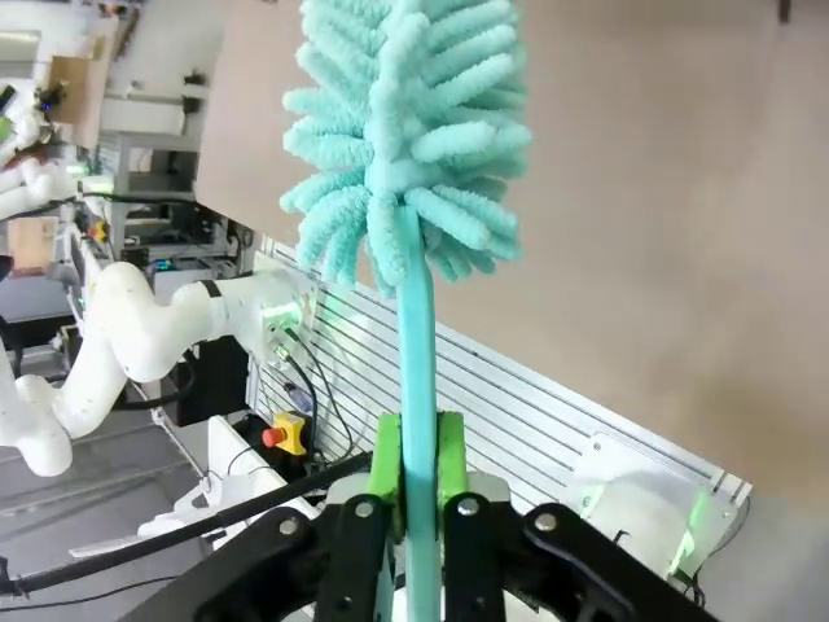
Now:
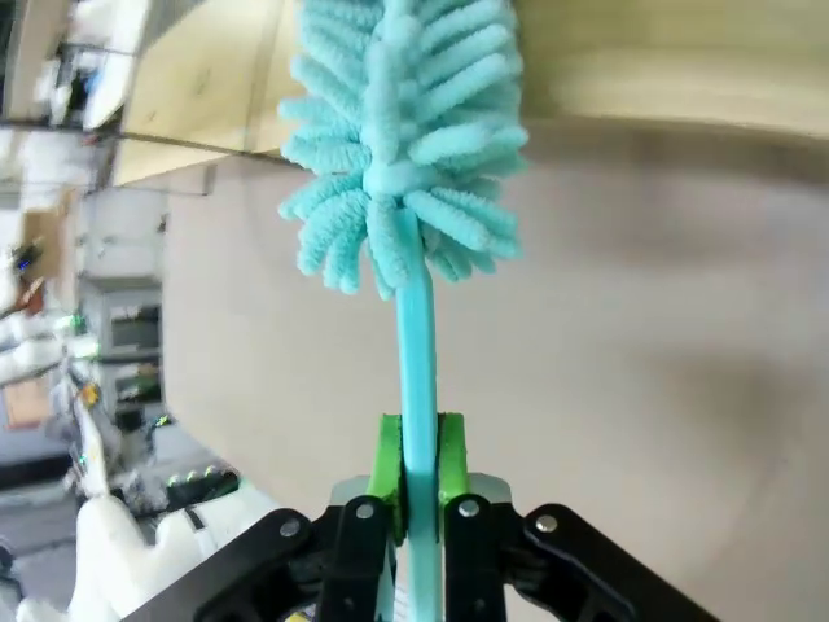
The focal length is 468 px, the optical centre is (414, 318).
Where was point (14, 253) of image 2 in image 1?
[37, 95]
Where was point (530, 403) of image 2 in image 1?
[543, 115]
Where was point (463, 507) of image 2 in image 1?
on the gripper
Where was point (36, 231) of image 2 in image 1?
[62, 75]
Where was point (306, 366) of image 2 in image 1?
hidden
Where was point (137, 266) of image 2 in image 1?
[152, 124]
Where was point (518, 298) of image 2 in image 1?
[540, 42]
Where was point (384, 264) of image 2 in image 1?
moved
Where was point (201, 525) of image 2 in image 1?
[216, 293]
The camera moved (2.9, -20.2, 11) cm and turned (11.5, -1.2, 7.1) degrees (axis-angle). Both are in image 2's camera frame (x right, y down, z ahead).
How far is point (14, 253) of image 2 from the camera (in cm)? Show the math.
In image 1: (37, 95)
Lens distortion: too large to triangulate
Estimated depth ≈ 152.7 cm
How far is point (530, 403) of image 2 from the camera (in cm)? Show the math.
In image 1: (543, 115)
Lens distortion: too large to triangulate
Estimated depth ≈ 36.4 cm
